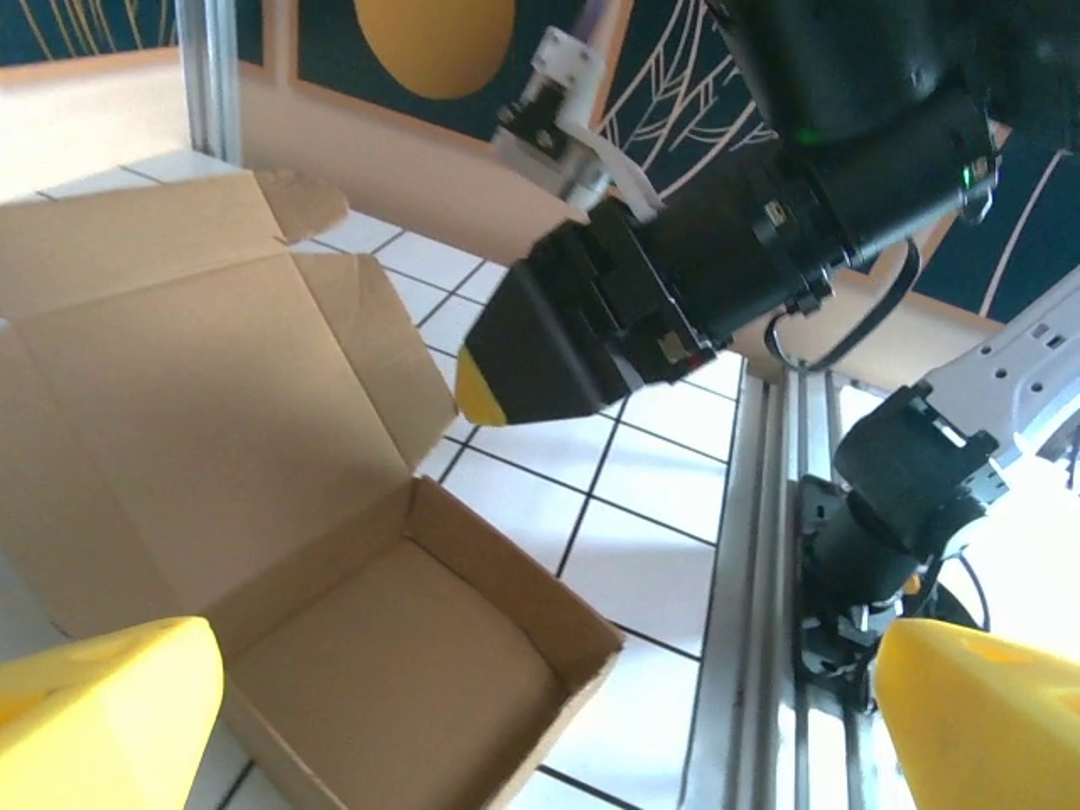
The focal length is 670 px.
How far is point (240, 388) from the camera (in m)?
0.35
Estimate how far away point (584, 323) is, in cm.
23.3
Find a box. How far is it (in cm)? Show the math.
Pixel: (226, 404)
Endpoints: (63, 625), (445, 383)
Size in pixels = sqrt((445 - 63)^2 + (625 - 383)^2) = 452 px
Real size ≈ 22.9 cm
Depth = focal length * real size / size in pixels = 670 * 22.9 / 452 = 33.9 cm
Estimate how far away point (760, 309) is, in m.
0.24
